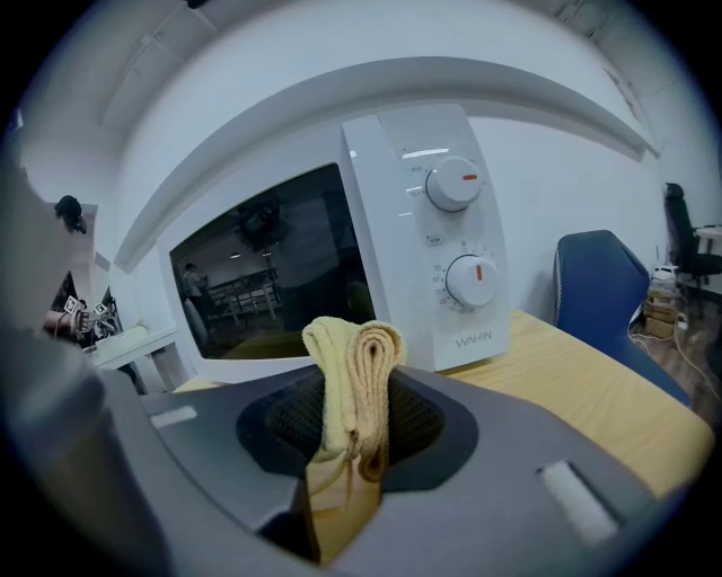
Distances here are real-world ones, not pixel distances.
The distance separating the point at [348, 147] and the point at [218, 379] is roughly 13 inches.
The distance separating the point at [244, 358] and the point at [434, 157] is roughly 11 inches.
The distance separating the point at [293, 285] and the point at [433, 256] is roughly 5 inches.
